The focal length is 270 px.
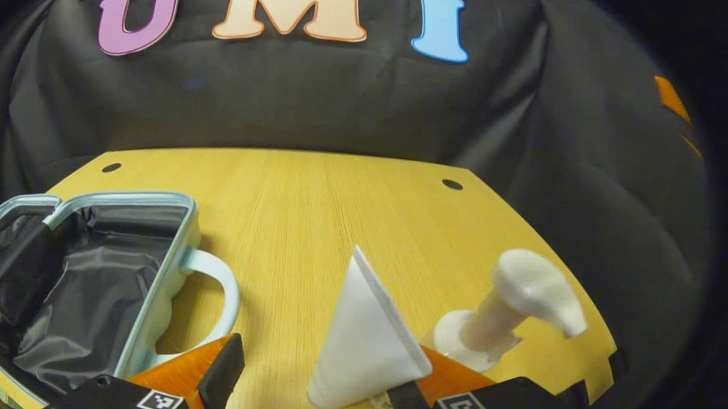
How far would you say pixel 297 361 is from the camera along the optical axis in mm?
187

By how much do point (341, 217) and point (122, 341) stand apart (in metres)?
0.347

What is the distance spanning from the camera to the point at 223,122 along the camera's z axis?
0.560 m

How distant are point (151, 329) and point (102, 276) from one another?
0.471 feet

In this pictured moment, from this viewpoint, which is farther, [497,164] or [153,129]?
[497,164]

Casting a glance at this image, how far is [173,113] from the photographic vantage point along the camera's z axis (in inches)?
19.84

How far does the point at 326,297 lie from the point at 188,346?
0.150m

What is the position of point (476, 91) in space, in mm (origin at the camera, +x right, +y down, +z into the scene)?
(334, -367, 653)

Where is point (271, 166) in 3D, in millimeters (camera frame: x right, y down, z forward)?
(-196, -97, 545)

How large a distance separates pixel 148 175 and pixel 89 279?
0.336 m

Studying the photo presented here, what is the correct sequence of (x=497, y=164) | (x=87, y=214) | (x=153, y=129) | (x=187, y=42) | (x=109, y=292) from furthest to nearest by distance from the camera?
1. (x=497, y=164)
2. (x=153, y=129)
3. (x=187, y=42)
4. (x=87, y=214)
5. (x=109, y=292)

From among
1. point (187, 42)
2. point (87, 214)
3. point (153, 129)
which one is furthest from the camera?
point (153, 129)

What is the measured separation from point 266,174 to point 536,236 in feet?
1.920

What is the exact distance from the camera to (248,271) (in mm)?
270

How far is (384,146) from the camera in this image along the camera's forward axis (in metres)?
0.709

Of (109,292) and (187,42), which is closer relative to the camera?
(109,292)

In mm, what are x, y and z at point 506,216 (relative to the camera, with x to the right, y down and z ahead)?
(320, 21, 535)

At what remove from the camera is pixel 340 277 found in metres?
0.292

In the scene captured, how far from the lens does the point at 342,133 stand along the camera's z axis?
0.659 metres

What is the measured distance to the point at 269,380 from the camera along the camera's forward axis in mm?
162

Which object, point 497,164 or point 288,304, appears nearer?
point 288,304

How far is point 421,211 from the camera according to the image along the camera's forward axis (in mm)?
473

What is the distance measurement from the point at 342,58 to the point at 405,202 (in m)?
0.401
